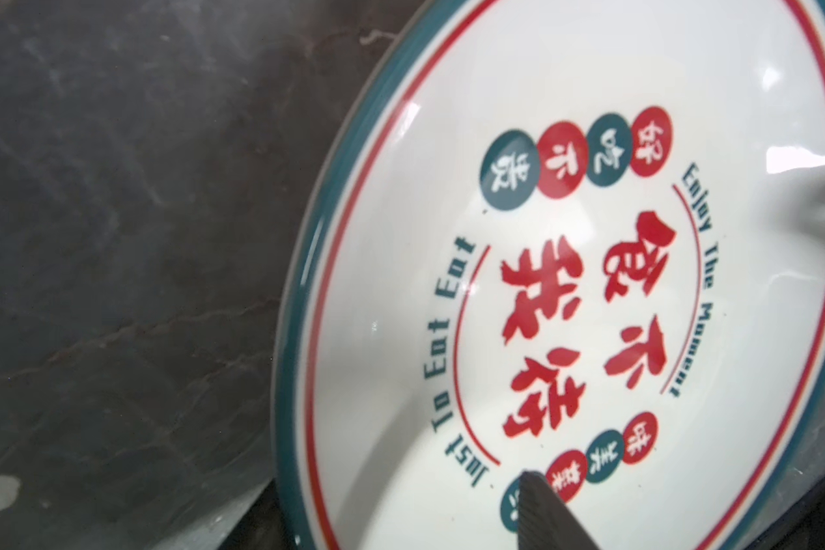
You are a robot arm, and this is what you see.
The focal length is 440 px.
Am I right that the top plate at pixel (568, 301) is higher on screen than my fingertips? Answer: Yes.
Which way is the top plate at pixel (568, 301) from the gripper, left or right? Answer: Right.
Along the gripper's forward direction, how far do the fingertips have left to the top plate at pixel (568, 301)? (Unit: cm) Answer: 4.1 centimetres.
